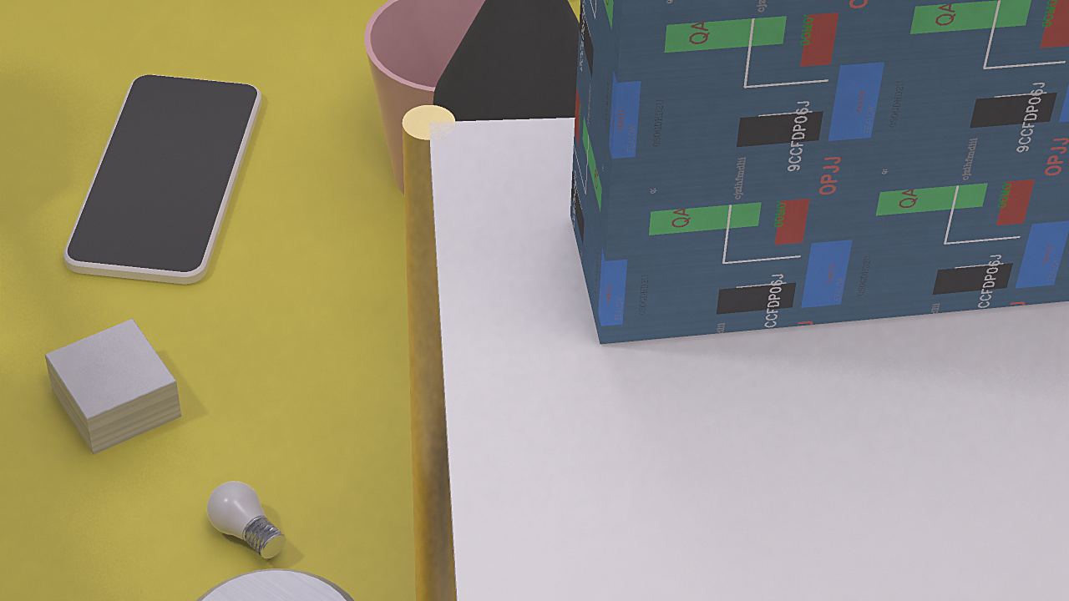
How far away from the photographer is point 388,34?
1.09 m

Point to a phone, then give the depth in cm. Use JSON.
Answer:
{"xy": [164, 180], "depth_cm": 110.7}

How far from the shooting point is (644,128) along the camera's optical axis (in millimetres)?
571

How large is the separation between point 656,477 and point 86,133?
2.063ft

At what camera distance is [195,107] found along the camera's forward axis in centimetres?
114.9

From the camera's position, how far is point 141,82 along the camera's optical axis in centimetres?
116.2

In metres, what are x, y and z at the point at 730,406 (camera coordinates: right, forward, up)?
(0.056, 0.615, -0.031)

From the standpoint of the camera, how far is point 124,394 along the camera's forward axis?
980 mm

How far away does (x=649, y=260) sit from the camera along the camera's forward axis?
0.61m

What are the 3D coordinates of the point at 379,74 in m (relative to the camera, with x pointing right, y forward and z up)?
(-0.076, 1.048, 0.111)

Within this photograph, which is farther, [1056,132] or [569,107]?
[569,107]

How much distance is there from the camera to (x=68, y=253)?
1069 mm

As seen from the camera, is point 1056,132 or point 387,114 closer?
point 1056,132

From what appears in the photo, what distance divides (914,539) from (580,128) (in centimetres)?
15.4

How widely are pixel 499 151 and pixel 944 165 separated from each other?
15.7cm

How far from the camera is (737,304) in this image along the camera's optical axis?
62.6 centimetres

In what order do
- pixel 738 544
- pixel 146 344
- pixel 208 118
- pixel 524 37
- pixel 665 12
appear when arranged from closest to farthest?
pixel 665 12, pixel 738 544, pixel 524 37, pixel 146 344, pixel 208 118
